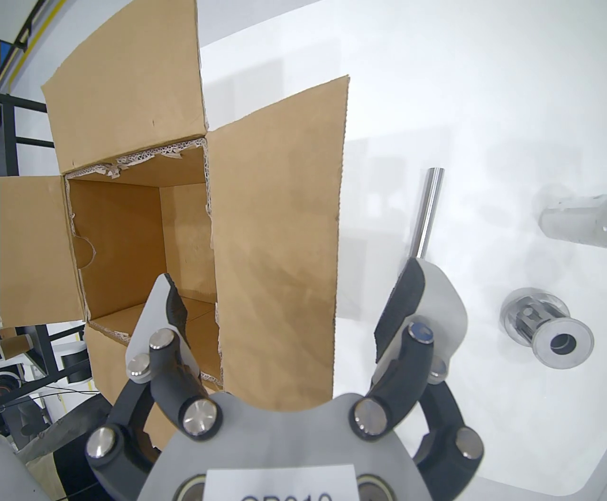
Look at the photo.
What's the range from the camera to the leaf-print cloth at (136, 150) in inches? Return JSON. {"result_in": null}
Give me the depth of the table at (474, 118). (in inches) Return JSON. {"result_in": 8.7}
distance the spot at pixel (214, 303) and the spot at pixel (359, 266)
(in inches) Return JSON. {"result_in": 10.6}
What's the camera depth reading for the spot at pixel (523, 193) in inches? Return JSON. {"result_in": 8.3}
